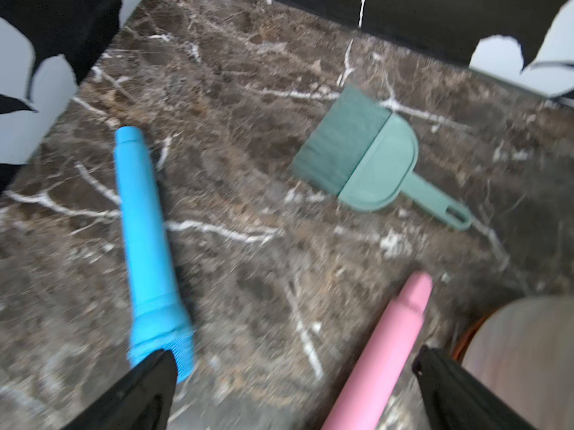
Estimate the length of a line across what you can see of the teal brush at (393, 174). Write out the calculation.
True span ≈ 19.6 cm
Edges: (318, 126), (470, 224)
Span in the image = √((470 - 318)² + (224 - 126)²) = 181 px
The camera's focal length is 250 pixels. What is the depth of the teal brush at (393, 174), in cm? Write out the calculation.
Distance = focal length · true span / span in the image = 250 · 19.6 / 181 = 27.1 cm
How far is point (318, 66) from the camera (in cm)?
32.6
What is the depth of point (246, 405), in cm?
22.7
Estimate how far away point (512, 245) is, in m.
0.275
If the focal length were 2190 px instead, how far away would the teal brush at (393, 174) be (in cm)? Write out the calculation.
Distance = focal length · true span / span in the image = 2190 · 19.6 / 181 = 237.1 cm
